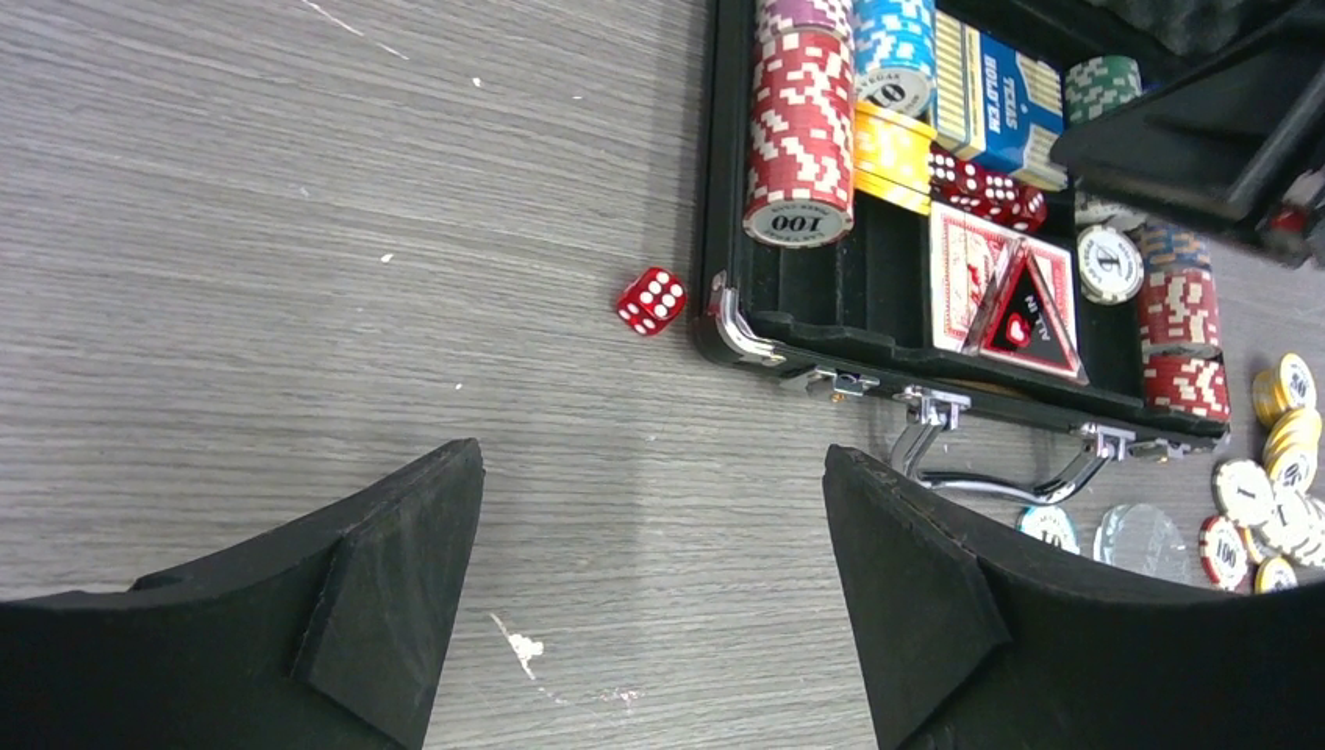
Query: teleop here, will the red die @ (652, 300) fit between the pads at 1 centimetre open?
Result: no
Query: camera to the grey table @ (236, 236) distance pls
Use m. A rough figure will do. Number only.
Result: 0.19
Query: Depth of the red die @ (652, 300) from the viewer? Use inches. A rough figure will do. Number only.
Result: 9
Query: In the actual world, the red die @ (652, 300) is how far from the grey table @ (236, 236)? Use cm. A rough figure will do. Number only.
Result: 13
